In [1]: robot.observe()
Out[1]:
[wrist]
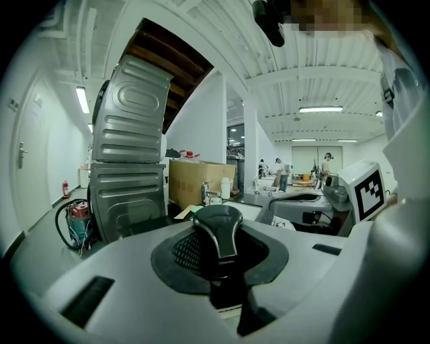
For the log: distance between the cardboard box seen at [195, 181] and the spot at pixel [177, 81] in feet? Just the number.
5.7
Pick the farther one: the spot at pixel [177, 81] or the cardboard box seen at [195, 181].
spot at pixel [177, 81]
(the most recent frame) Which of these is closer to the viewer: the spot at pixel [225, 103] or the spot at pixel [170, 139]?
spot at pixel [225, 103]
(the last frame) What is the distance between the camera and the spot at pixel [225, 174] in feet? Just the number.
3.3
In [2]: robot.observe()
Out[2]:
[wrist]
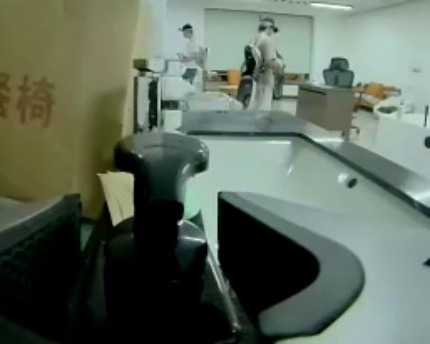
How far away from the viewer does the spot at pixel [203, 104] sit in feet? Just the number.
4.5
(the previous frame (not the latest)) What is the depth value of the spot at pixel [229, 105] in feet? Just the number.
11.8
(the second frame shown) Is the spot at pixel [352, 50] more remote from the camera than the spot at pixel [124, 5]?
yes
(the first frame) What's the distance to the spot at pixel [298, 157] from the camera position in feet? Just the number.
14.5
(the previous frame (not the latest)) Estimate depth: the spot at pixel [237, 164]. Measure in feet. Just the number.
6.6
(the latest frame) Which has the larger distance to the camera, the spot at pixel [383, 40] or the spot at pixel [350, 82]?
spot at pixel [383, 40]
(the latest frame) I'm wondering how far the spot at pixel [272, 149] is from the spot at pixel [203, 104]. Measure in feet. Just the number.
2.7
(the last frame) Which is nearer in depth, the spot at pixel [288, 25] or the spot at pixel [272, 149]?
spot at pixel [272, 149]
